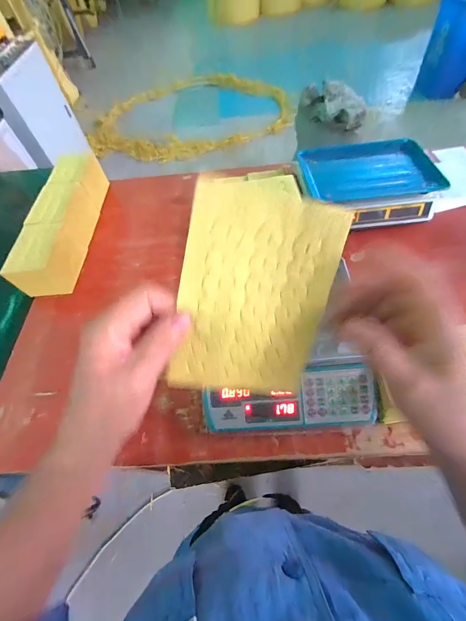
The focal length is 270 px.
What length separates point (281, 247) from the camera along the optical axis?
0.203 metres

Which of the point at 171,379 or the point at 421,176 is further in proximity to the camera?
the point at 421,176

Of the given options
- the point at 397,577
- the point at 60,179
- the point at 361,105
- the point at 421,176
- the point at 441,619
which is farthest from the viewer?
the point at 361,105

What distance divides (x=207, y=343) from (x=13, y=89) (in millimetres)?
2478

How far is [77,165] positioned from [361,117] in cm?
143.5

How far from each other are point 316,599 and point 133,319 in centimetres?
23.2

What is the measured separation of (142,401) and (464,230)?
3.145ft

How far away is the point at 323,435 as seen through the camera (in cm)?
47.9

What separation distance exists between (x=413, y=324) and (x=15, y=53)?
2851 millimetres

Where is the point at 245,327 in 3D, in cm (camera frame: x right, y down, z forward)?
(1.0, 1.3, 21.8)

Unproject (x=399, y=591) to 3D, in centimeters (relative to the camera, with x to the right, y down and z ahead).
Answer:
(11.7, 19.8, 19.3)

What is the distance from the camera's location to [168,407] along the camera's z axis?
1.751 feet

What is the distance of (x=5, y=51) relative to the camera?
174.2 centimetres

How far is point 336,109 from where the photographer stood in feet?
4.703

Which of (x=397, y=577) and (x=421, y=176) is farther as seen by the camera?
(x=421, y=176)

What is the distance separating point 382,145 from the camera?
75.1cm

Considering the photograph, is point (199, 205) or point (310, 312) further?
point (310, 312)

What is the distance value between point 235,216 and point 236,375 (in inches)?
5.12

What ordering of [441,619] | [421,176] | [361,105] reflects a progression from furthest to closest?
1. [361,105]
2. [421,176]
3. [441,619]

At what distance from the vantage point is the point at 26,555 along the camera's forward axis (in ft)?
0.697

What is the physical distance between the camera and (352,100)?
4.770 ft

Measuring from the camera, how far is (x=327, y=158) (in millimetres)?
766

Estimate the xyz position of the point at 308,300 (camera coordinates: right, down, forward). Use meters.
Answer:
(0.062, -0.008, 0.225)
